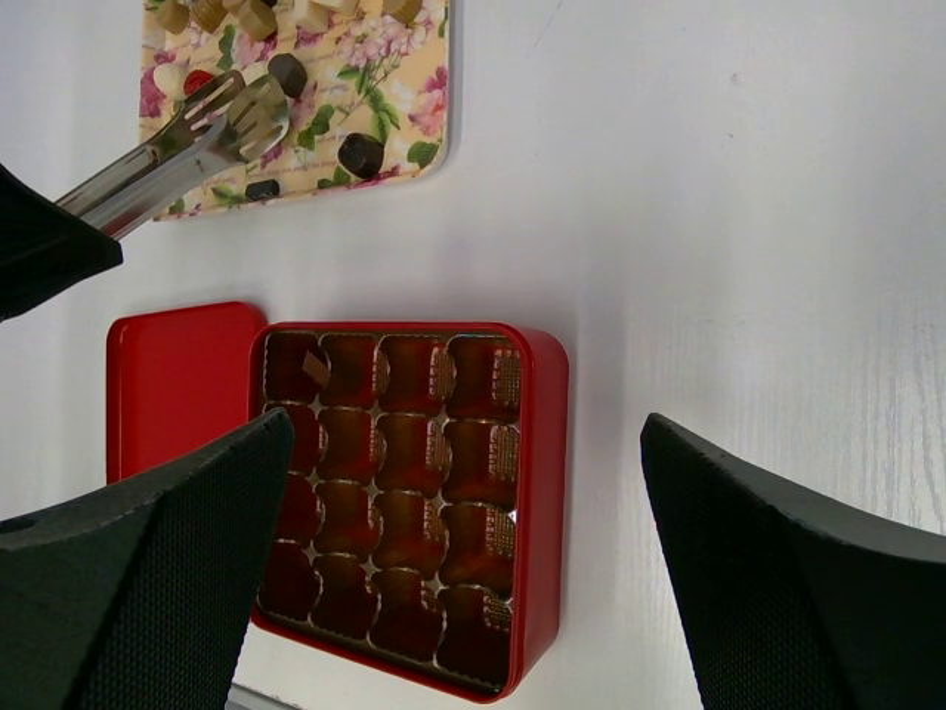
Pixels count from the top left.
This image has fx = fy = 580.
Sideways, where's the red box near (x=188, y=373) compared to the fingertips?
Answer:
9.0in left
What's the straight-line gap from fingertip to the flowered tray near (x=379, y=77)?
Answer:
12.2in
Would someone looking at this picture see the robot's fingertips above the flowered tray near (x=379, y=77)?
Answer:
no
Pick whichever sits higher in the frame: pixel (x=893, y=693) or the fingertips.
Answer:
the fingertips
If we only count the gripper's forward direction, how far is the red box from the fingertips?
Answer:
8.0in
